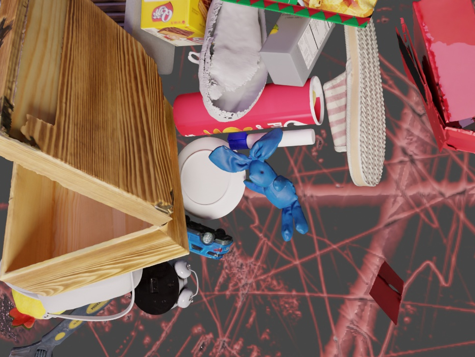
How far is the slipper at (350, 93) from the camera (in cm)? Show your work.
Edges: (346, 25), (364, 185)
True size across the line of sight ≈ 21.9 cm
Size in pixels = √((364 − 346)² + (185 − 25)²) = 161 px
Focal length ≈ 450 px
Depth = focal length × true size / size in pixels = 450 × 21.9 / 161 = 61.2 cm
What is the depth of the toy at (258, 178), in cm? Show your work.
Edges: (255, 141), (287, 241)
True size across the line of sight ≈ 15.4 cm
Size in pixels = √((287 − 255)² + (241 − 141)²) = 105 px
Depth = focal length × true size / size in pixels = 450 × 15.4 / 105 = 66.0 cm
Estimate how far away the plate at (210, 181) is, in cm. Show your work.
Edges: (211, 137), (211, 219)
True size across the line of sight ≈ 13.4 cm
Size in pixels = 219 − 137 = 82 px
Depth = focal length × true size / size in pixels = 450 × 13.4 / 82 = 73.5 cm
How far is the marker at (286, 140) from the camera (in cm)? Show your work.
Edges: (228, 141), (315, 136)
True size across the line of sight ≈ 13.4 cm
Size in pixels = √((315 − 228)² + (141 − 136)²) = 87 px
Depth = focal length × true size / size in pixels = 450 × 13.4 / 87 = 69.3 cm
